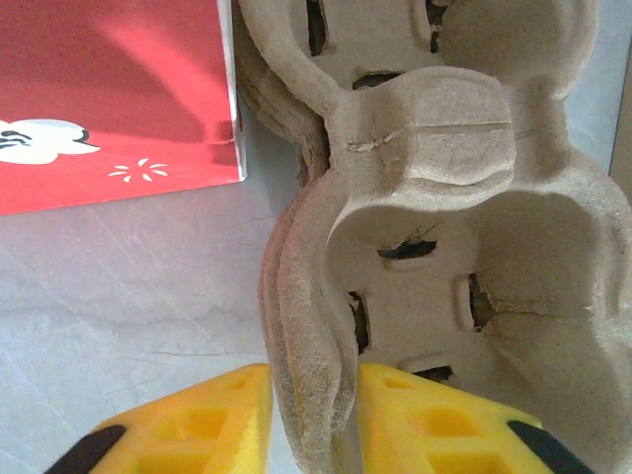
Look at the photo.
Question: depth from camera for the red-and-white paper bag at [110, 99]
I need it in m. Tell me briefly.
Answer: Somewhere near 0.079 m.

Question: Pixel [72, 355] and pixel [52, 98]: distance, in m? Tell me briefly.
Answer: Somewhere around 0.110 m.

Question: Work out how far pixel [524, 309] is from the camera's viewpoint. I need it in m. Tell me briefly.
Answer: Looks like 0.124 m.

